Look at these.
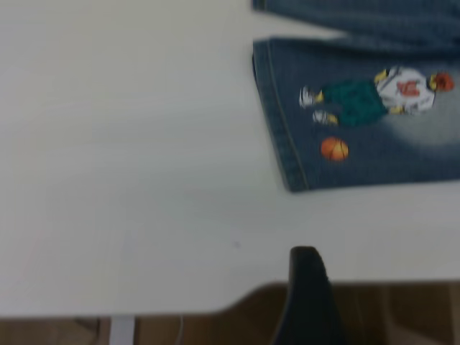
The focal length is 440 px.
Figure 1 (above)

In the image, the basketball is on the right.
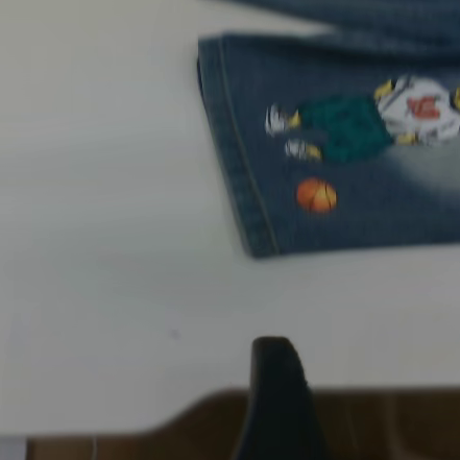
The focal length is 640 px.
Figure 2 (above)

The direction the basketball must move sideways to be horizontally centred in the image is left.
